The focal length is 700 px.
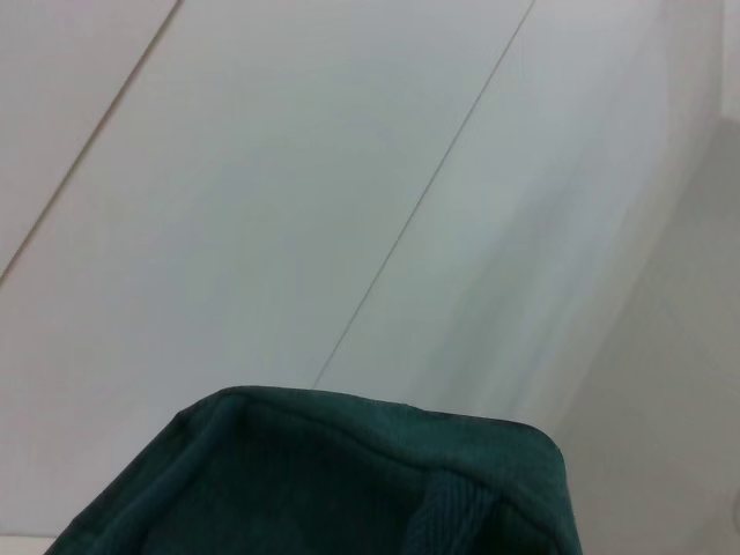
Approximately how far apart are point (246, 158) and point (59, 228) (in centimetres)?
15.1

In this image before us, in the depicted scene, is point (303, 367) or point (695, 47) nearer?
point (303, 367)

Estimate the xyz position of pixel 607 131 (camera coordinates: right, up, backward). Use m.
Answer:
(0.389, 0.237, -1.126)

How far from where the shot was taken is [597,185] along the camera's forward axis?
1.201 m

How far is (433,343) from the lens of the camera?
3.076ft

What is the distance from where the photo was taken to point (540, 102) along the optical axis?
894 millimetres

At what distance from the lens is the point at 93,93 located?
42.0 cm

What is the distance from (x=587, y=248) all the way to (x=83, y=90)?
1059mm

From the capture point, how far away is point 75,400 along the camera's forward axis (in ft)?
1.650

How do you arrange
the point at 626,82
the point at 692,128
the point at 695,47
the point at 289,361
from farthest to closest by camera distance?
the point at 692,128
the point at 695,47
the point at 626,82
the point at 289,361

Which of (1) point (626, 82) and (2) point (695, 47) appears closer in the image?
(1) point (626, 82)

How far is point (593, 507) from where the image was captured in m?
1.653

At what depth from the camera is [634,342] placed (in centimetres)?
172.7

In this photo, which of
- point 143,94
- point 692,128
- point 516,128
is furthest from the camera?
point 692,128

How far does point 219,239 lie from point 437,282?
387 mm

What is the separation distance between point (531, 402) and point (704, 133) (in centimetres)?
76.5

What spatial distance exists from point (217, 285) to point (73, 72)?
208 mm

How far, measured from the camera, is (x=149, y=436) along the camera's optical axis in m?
0.577

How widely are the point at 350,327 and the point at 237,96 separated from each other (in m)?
0.321

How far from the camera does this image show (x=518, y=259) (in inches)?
41.61

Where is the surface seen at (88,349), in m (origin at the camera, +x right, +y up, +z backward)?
(-0.190, -0.048, -0.494)

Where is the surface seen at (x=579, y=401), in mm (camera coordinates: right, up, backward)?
(532, -297, -1731)
